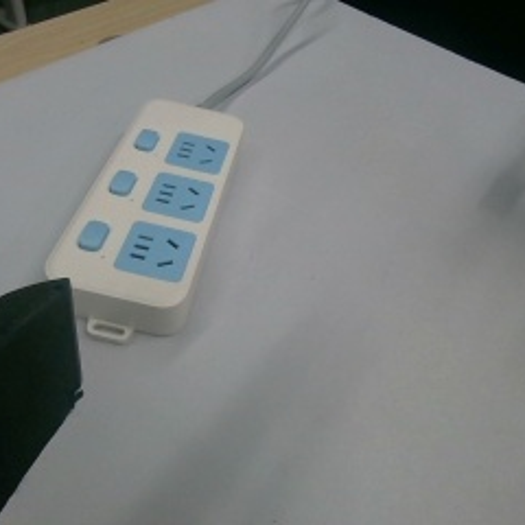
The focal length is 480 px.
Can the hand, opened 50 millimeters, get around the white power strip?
No.
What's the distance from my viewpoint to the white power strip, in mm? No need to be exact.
238 millimeters.
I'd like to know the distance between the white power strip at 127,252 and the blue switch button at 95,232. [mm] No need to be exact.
21 millimeters.
